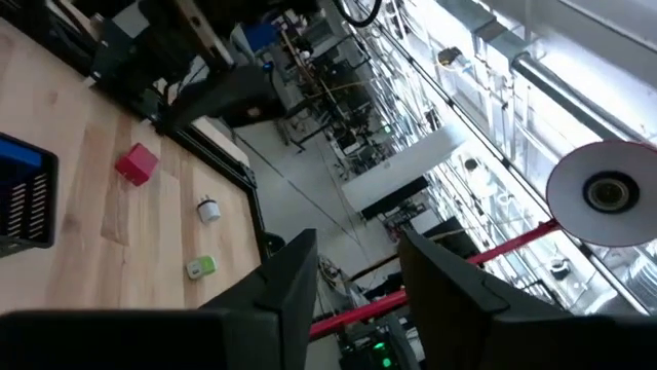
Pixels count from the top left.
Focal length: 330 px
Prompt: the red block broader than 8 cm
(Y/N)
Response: N

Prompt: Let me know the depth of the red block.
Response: 49.4 cm

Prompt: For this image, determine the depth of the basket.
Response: 30.4 cm

